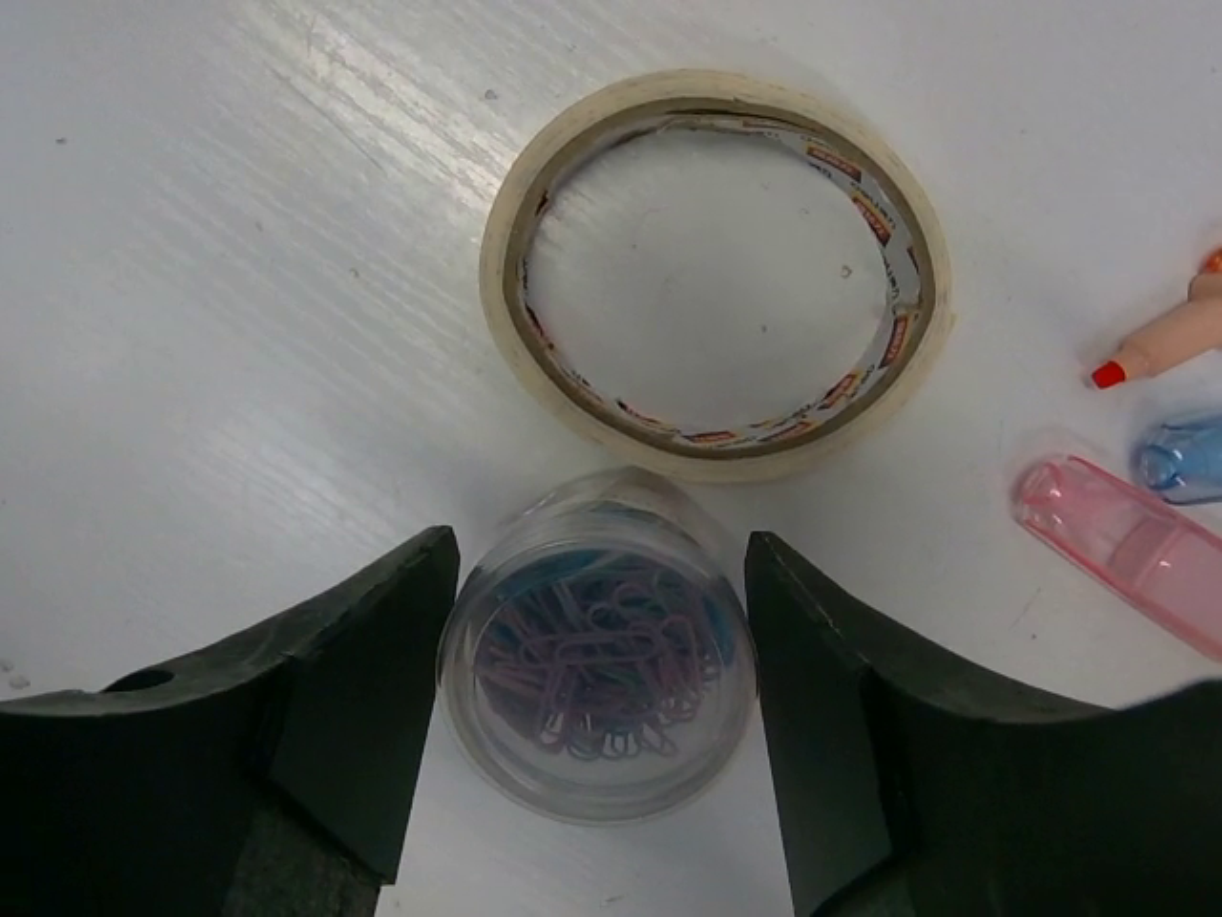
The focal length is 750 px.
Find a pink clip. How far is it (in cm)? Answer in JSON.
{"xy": [1127, 551], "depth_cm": 18.1}
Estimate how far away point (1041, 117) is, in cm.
16.7
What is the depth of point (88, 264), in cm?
16.1
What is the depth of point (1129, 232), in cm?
17.4
